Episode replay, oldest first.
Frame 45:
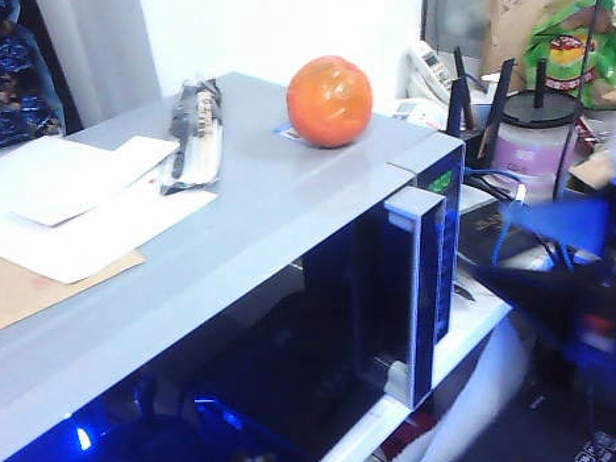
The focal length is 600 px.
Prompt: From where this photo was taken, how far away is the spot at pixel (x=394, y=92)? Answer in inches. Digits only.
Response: 46.4

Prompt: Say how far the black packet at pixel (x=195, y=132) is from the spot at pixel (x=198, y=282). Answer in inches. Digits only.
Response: 8.2

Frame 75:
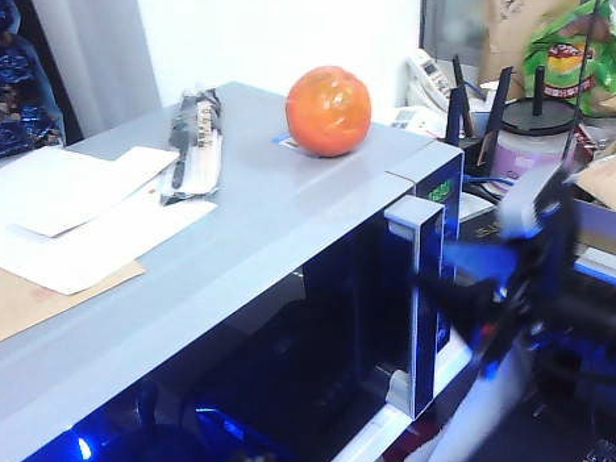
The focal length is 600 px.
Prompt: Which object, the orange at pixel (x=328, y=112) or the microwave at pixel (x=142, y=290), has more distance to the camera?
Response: orange

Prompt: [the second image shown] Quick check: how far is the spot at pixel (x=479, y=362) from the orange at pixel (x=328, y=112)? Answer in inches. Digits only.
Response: 9.1

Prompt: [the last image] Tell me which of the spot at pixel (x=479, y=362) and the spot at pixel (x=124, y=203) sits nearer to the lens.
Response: spot at pixel (x=479, y=362)

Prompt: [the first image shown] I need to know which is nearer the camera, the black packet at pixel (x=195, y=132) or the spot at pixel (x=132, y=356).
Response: spot at pixel (x=132, y=356)

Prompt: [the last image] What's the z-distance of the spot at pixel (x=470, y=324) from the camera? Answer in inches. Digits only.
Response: 17.3

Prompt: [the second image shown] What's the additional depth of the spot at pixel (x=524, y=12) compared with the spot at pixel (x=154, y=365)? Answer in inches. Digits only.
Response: 27.9

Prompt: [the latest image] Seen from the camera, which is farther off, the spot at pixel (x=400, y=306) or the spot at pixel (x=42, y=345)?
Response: spot at pixel (x=400, y=306)

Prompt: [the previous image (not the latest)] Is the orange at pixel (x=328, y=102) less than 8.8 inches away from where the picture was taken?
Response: No

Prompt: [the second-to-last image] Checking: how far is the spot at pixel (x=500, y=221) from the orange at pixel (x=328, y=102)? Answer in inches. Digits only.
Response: 16.6

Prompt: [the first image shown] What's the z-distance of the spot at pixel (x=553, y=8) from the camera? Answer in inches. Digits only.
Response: 39.7

